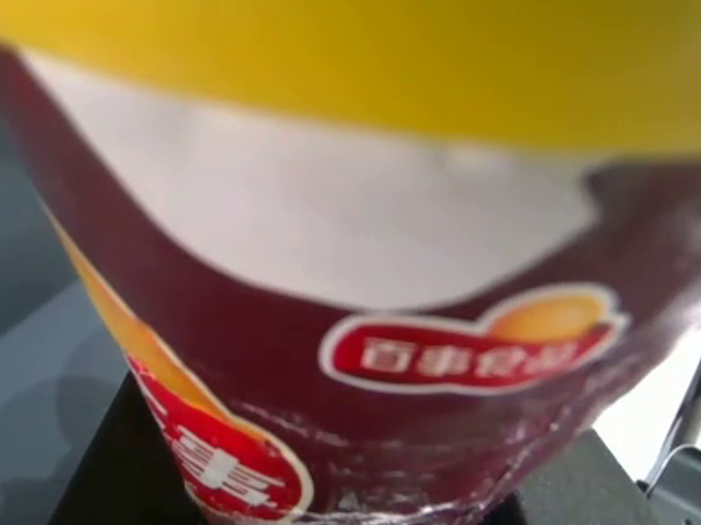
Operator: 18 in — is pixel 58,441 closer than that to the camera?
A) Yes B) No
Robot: A) Yes
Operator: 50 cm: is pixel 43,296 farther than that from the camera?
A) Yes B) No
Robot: B) No
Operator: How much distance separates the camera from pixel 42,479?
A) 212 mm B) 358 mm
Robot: A) 212 mm
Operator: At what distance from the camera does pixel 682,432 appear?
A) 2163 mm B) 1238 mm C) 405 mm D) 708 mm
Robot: C) 405 mm
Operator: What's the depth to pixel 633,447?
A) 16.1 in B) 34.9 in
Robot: A) 16.1 in
